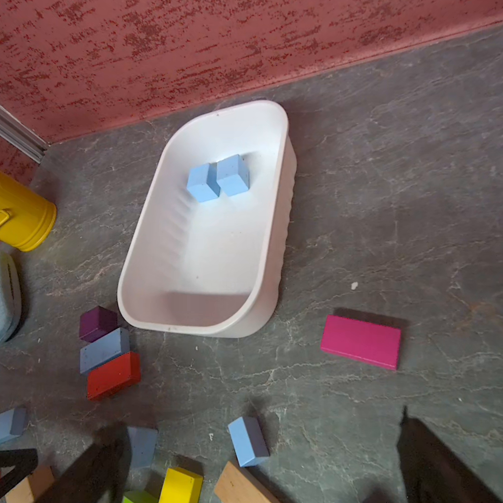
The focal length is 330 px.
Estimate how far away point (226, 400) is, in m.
0.310
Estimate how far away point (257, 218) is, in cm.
38.1
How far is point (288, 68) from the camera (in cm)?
47.7
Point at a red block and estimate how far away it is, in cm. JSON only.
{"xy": [119, 374], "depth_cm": 35.7}
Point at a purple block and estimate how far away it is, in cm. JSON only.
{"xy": [99, 320], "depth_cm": 38.5}
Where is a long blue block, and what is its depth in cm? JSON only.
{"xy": [4, 427], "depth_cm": 39.5}
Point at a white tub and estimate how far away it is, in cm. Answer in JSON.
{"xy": [198, 285], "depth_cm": 37.8}
